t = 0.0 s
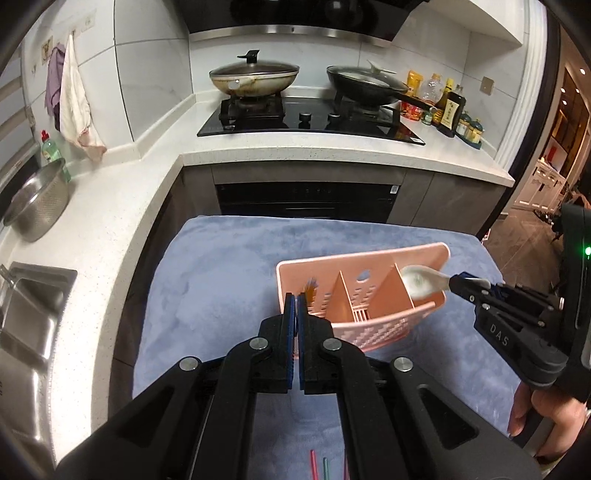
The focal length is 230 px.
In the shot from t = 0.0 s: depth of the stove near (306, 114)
Depth: 63.0 cm.
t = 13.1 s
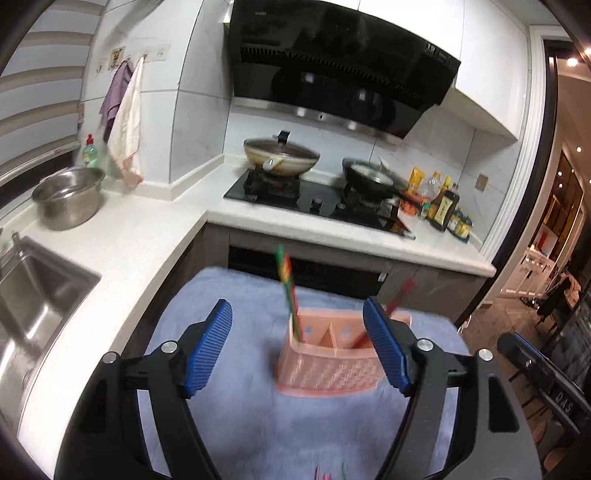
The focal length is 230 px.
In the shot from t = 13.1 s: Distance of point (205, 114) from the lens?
Maybe 74.9 cm.
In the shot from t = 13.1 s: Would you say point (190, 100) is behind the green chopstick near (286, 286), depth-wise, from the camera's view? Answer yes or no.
yes
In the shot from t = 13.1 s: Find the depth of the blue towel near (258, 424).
The camera is 24.5 cm from the blue towel near (258, 424).
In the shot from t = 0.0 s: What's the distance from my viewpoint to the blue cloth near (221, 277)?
The camera is 34.7 cm from the blue cloth near (221, 277).
